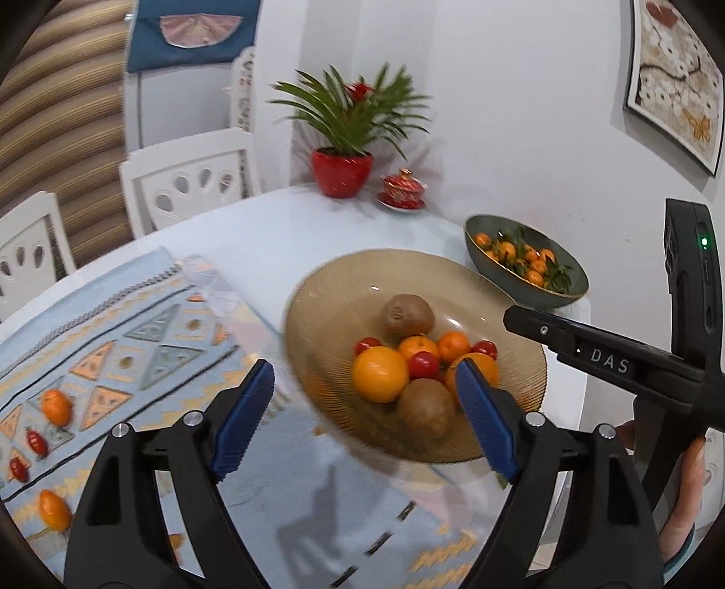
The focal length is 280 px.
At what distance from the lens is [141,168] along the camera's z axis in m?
0.435

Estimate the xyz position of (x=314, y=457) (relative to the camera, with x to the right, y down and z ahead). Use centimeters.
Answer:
(-4.0, 13.8, 20.0)

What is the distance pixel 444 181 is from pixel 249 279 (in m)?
0.501

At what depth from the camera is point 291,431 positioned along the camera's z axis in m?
0.215

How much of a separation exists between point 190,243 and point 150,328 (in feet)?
0.752

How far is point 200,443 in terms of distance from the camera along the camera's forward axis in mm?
63

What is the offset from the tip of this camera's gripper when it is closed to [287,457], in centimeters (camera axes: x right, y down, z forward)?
(-6.1, 10.3, 6.6)

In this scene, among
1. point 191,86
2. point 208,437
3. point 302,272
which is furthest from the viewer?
point 191,86

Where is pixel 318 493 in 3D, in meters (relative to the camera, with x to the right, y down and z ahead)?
(-0.035, 0.160, 0.176)

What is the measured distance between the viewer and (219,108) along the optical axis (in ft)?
2.735

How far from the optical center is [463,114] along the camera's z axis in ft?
1.676

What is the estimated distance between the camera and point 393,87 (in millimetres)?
528

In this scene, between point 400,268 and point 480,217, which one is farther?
point 480,217

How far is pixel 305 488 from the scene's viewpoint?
0.177 m

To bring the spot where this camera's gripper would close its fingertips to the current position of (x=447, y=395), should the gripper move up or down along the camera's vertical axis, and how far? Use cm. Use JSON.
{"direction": "down", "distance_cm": 5.4}

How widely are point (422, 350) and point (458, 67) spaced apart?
24.04 inches

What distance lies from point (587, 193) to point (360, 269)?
501mm

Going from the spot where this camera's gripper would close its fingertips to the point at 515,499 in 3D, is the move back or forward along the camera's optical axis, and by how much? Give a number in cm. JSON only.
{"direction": "back", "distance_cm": 8.7}

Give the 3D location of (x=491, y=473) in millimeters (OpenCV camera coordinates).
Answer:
(127, 180, 210)

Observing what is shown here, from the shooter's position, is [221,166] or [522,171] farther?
[221,166]

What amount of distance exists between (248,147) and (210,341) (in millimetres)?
584

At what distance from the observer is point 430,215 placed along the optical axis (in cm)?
66.5

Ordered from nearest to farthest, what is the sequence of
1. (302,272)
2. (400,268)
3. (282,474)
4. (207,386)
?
(282,474) < (207,386) < (400,268) < (302,272)

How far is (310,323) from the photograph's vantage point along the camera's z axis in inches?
11.13

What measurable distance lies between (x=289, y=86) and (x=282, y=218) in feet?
0.949

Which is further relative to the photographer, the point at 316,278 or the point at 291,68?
the point at 291,68

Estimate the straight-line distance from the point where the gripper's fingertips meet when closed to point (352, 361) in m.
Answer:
0.173
